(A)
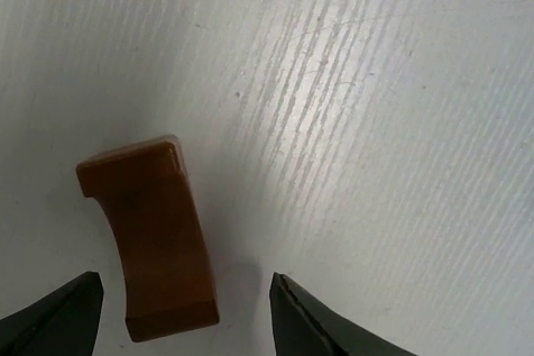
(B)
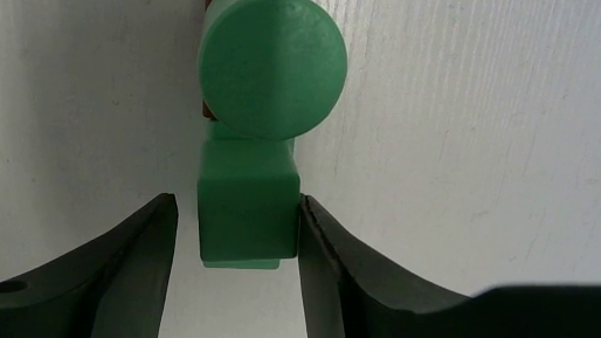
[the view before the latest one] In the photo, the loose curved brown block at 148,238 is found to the left of the gripper.
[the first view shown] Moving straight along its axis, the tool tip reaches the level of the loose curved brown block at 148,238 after 0.009 m.
